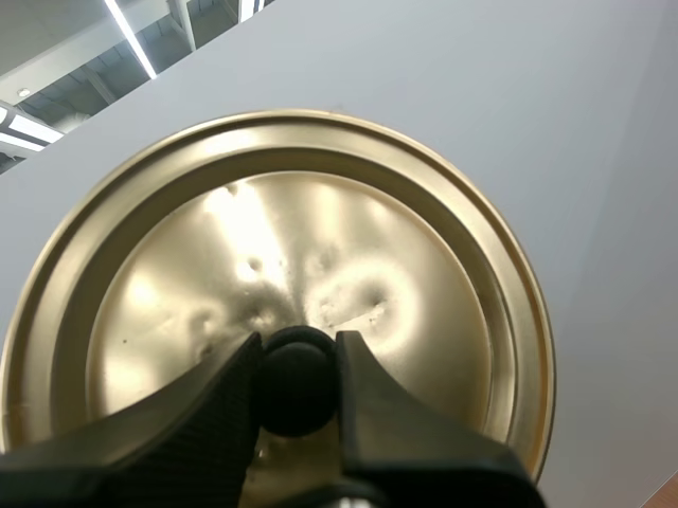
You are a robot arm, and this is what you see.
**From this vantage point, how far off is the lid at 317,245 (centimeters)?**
Its depth is about 15.6cm.

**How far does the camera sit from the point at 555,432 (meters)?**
Maybe 0.524m.

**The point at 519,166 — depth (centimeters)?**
The point at 519,166 sits about 46.0cm away.

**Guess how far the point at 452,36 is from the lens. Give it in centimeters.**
The point at 452,36 sits about 42.0cm away.

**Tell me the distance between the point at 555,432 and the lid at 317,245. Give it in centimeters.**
Somewhere around 51.8cm.

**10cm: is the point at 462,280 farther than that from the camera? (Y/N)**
Y.

